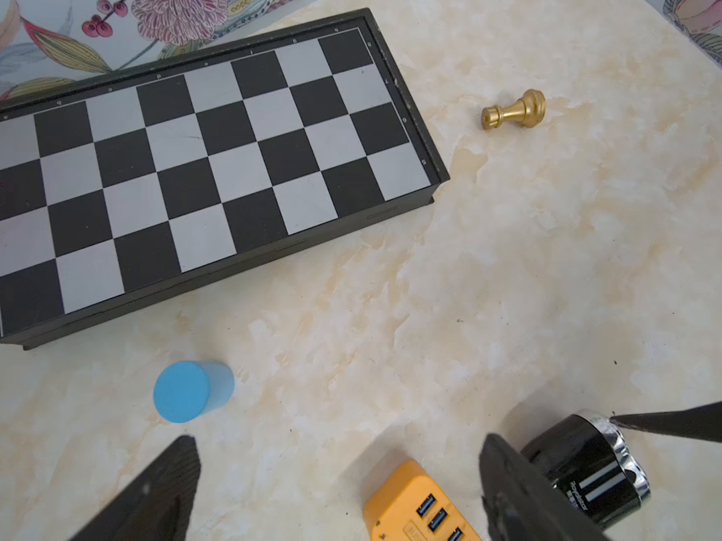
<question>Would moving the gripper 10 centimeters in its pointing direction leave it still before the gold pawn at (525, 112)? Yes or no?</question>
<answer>yes</answer>
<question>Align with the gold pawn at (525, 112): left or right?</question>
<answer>For the gold pawn at (525, 112), it's right.</answer>
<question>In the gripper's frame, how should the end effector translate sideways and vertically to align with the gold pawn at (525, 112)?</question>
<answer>Shift 15.8 centimeters to the right and 7.0 centimeters up.</answer>
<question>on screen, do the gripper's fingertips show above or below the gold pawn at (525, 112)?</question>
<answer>The gripper's fingertips appear below the gold pawn at (525, 112) in the picture.</answer>
